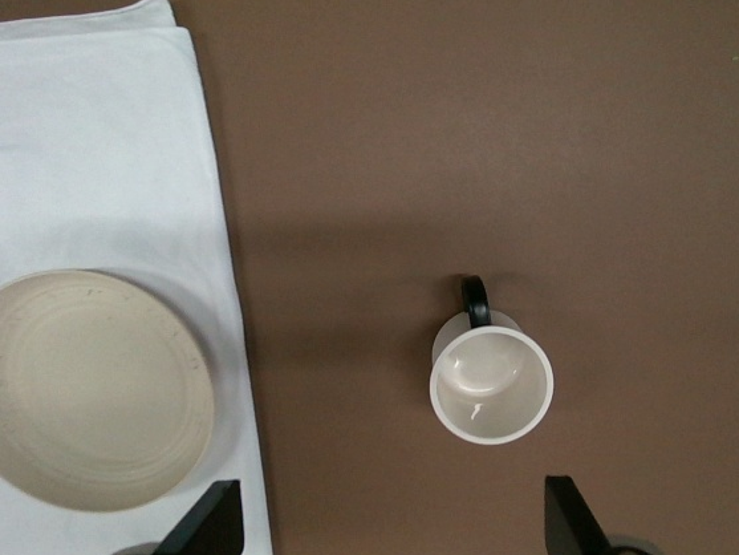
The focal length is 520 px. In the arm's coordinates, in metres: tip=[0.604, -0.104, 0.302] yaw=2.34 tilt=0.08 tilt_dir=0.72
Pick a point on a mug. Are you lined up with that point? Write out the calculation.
Mug: at (490, 377)
Where the gripper would land: (413, 300)
Offset right in the image ~ 0.070 m
Offset up in the image ~ -0.073 m
Image right, in the arm's axes = (cos(yaw), sin(yaw)) = (cos(2.34), sin(2.34)) = (-0.696, 0.718)
Image up, in the arm's axes = (-sin(yaw), cos(yaw)) = (-0.718, -0.696)
Move = offset right * image right + offset up * image up = 0.070 * (-0.696, 0.718) + (-0.073) * (-0.718, -0.696) = (0.004, 0.101) m
New position = tip + move = (0.604, -0.104) + (0.004, 0.101) = (0.608, -0.003) m
Length of the move = sqrt(0.004**2 + 0.101**2) = 0.101 m
Lined up (within 0.02 m)? 0.101 >= 0.02, so no
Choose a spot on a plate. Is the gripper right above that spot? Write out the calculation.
Plate: at (93, 391)
Where the gripper would land: (413, 300)
Offset right in the image ~ -0.297 m
Offset up in the image ~ -0.081 m
Image right, in the arm's axes = (cos(yaw), sin(yaw)) = (cos(2.34), sin(2.34)) = (-0.696, 0.718)
Image up, in the arm's axes = (-sin(yaw), cos(yaw)) = (-0.718, -0.696)
Move = offset right * image right + offset up * image up = -0.297 * (-0.696, 0.718) + (-0.081) * (-0.718, -0.696) = (0.265, -0.157) m
New position = tip + move = (0.604, -0.104) + (0.265, -0.157) = (0.869, -0.261) m
Length of the move = sqrt(0.265**2 + (-0.157)**2) = 0.308 m
Lined up (within 0.02 m)? 0.308 >= 0.02, so no
